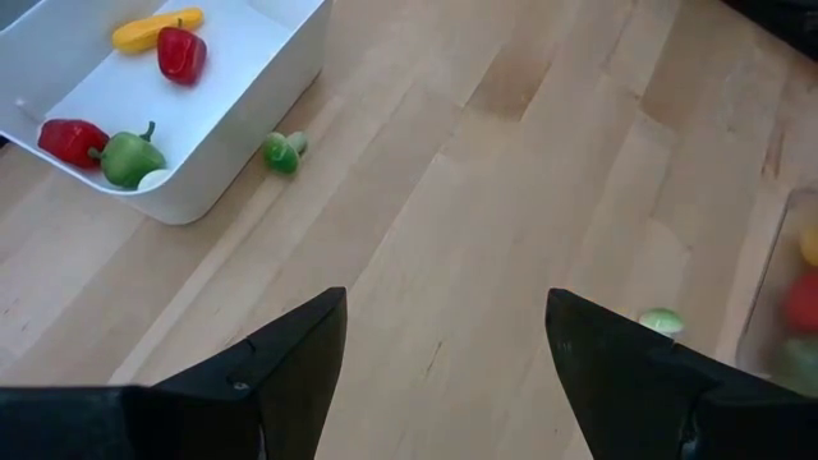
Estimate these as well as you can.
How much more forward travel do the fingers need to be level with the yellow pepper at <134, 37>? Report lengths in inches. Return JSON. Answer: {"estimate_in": 8.7}
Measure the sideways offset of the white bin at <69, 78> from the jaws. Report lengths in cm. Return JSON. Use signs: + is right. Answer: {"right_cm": -24.3}
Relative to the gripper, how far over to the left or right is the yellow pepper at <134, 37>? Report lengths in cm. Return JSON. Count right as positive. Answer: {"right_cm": -20.6}
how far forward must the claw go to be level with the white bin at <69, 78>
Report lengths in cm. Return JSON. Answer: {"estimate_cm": 19.9}
